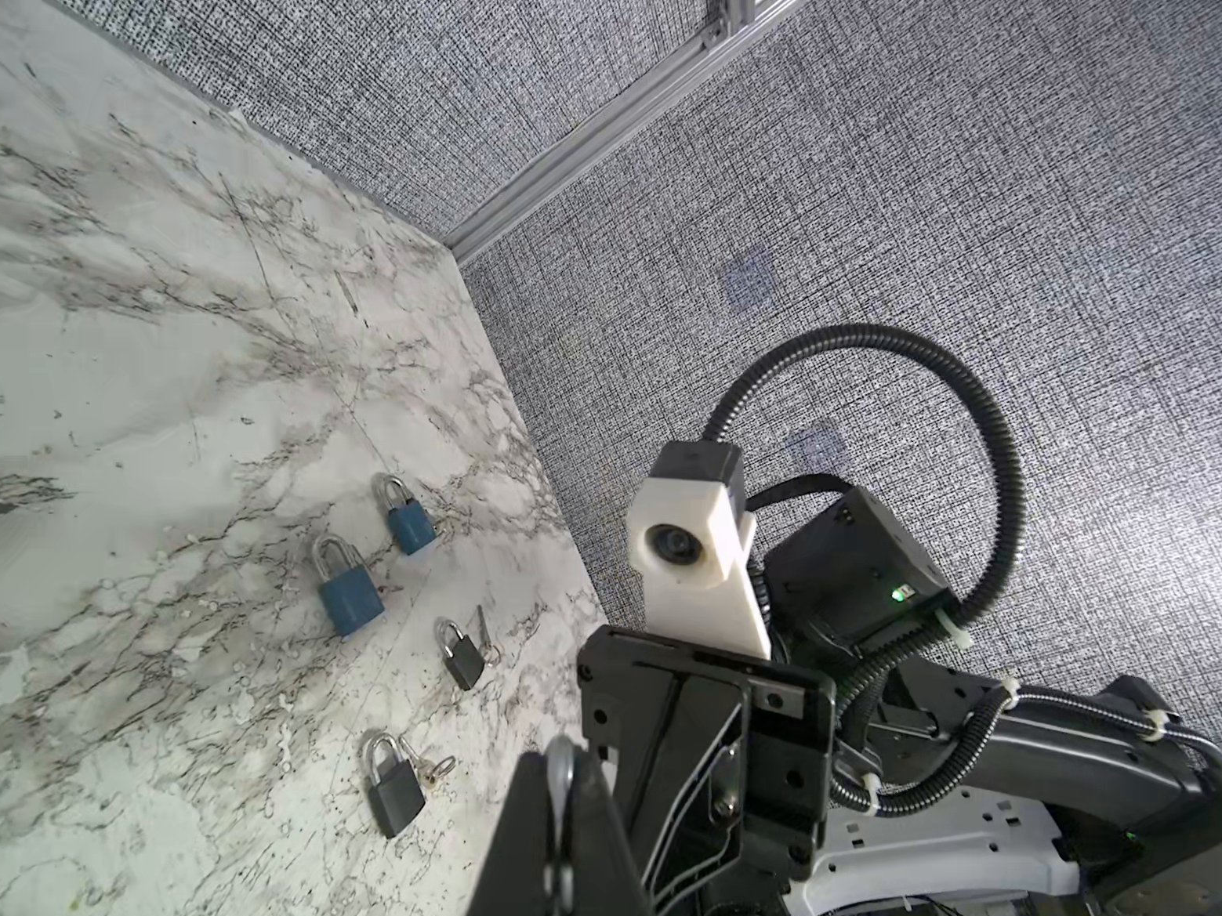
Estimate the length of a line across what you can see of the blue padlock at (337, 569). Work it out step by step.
Physical span: about 6.4 cm
Endpoints: (322, 536), (363, 625)
Apparent span = sqrt((363 - 322)^2 + (625 - 536)^2) = 98 px
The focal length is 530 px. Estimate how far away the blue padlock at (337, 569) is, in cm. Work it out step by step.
Depth = focal length * physical span / apparent span = 530 * 6.4 / 98 = 34.6 cm
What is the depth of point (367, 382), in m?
0.475
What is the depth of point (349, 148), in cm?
59.7
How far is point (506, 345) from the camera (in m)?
0.837
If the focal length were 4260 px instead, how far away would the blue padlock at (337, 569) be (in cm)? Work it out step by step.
Depth = focal length * physical span / apparent span = 4260 * 6.4 / 98 = 278.2 cm
